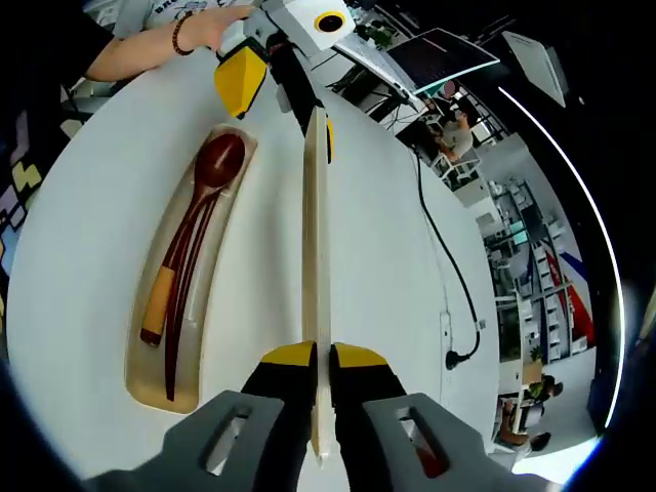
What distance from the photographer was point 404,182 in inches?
16.34

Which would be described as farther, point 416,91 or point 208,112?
point 416,91

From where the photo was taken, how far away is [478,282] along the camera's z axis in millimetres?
548

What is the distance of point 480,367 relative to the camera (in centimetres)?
39.9

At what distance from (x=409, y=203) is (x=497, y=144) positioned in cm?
602.0

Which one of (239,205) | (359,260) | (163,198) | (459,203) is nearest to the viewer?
(163,198)

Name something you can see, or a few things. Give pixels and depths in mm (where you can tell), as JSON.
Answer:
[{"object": "pale lid", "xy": [315, 256], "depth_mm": 126}, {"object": "table", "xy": [390, 256], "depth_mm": 289}, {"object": "cutlery case", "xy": [138, 381]}]

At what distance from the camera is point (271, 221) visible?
0.645 ft

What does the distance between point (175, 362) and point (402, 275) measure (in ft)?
0.931

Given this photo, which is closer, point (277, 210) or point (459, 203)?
point (277, 210)

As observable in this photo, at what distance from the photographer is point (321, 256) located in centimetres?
12.3

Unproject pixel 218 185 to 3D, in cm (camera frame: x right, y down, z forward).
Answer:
(-8.6, -4.9, 15.5)

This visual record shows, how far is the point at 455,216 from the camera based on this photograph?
23.18 inches

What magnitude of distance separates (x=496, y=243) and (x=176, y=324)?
4.316m

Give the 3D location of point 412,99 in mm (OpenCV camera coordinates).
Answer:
(185, -310, 356)

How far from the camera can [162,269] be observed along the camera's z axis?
115 mm

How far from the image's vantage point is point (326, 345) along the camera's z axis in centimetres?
10.9

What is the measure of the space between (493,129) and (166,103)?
674.2cm
